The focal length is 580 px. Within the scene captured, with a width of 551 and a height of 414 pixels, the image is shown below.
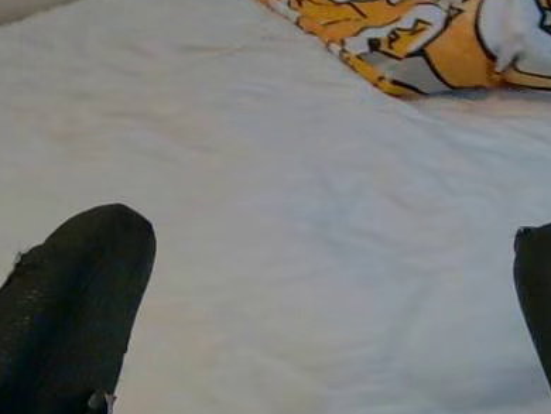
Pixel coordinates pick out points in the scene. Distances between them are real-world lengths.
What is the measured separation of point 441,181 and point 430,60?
15.6 centimetres

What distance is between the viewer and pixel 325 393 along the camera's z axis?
36.5cm

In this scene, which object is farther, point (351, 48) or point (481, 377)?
point (351, 48)

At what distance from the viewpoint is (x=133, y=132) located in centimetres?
66.5

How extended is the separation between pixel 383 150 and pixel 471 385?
240 millimetres

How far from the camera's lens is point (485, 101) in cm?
55.9

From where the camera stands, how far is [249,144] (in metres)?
0.592

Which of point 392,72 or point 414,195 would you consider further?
point 392,72

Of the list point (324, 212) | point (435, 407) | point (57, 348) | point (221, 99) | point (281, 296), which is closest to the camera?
point (57, 348)

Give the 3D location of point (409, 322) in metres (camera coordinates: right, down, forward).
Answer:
(0.089, 0.077, 0.385)

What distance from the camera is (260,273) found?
442 millimetres

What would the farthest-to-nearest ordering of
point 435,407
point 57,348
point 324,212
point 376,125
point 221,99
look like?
point 221,99, point 376,125, point 324,212, point 435,407, point 57,348

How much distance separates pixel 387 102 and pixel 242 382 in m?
0.344

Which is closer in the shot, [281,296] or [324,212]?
[281,296]

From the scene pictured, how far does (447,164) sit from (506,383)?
0.202m

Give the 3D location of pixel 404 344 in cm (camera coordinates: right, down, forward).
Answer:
(8.4, 8.9, 37.6)

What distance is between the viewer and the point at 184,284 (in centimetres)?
44.9

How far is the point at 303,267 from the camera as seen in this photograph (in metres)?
0.439

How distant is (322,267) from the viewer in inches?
17.11

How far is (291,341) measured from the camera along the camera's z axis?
0.391 meters

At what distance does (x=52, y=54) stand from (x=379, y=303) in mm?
758

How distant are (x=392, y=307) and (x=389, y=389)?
0.187ft

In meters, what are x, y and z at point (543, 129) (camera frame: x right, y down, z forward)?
(0.235, -0.068, 0.502)
